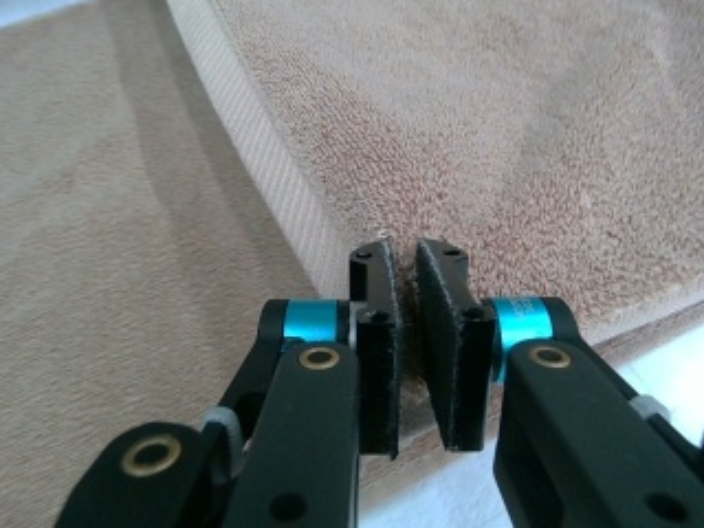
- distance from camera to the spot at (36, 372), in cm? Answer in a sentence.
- Along the camera's viewing axis, the spot at (36, 372) is 18.0cm out.
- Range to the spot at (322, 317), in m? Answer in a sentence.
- The distance between the lens and the spot at (322, 317) is 0.086m.
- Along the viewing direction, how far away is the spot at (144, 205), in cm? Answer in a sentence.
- Along the camera's viewing axis, the spot at (144, 205) is 21.8cm out.
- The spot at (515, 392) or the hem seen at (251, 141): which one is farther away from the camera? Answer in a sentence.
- Measured from the camera, the farther of the spot at (515, 392) and the hem seen at (251, 141) is the hem seen at (251, 141).
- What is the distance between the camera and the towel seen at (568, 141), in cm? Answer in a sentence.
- The estimated depth of the towel seen at (568, 141) from the camera is 18.4cm.
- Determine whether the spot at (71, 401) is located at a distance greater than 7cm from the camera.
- Yes.
